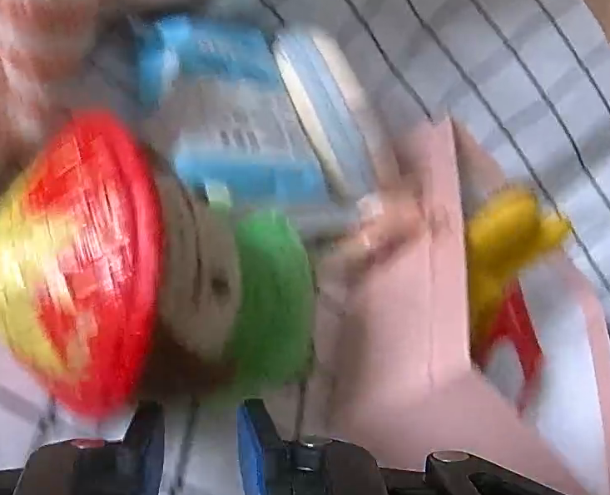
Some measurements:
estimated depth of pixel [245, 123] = 23.9 centimeters
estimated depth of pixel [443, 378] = 22.6 centimeters
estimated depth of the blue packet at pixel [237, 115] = 23.8 centimeters
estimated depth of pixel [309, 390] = 24.6 centimeters
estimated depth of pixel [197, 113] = 22.9 centimeters
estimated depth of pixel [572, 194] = 47.3 centimeters
